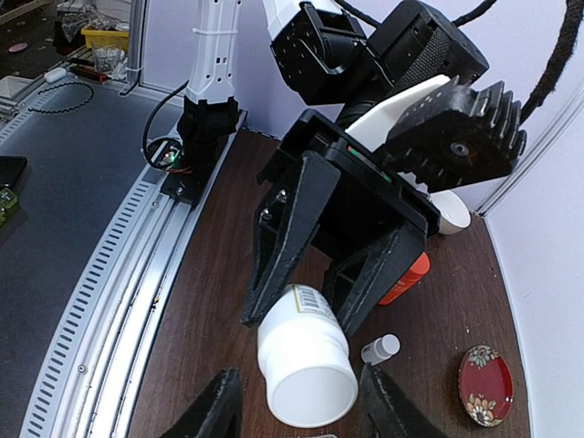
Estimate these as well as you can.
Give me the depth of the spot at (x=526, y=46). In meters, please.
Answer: about 0.47 m
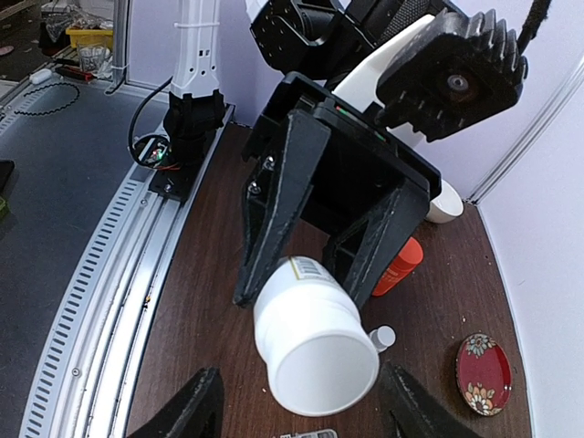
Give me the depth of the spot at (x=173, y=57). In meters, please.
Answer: about 0.59 m
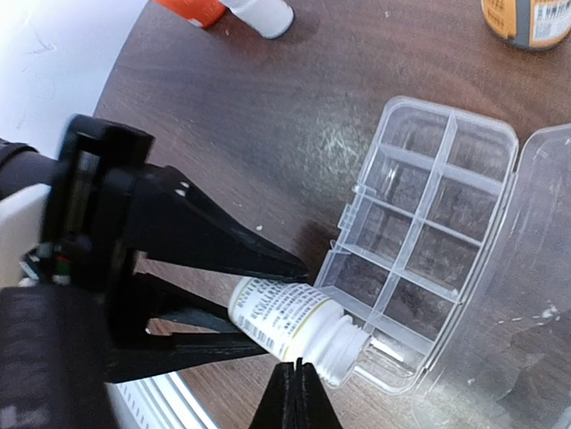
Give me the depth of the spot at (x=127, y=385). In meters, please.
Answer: about 0.28 m
